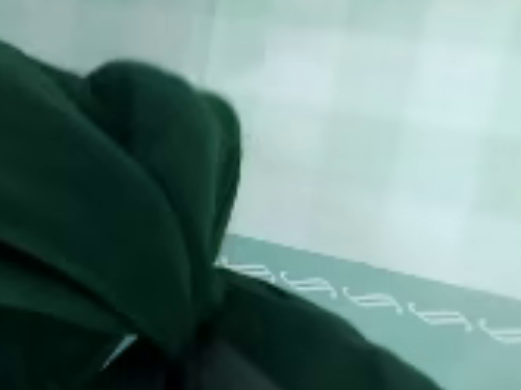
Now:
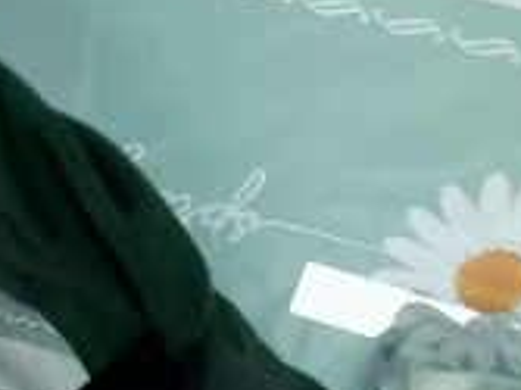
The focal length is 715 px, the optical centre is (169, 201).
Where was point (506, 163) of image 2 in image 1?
out of view
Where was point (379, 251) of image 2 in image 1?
out of view
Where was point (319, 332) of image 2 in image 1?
out of view
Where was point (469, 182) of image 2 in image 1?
out of view
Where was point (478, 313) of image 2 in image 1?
out of view
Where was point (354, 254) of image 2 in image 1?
out of view
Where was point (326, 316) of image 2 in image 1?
out of view
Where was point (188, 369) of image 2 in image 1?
on the gripper
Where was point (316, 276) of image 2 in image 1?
out of view
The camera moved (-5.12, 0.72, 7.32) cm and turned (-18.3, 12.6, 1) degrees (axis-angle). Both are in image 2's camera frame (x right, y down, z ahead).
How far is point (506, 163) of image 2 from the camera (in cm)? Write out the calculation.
Match in image 1: out of view, so can't triangulate
Depth by eye ≈ 36.8 cm
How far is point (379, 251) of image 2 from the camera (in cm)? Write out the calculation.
Match in image 1: out of view, so can't triangulate
Depth by eye ≈ 40.5 cm
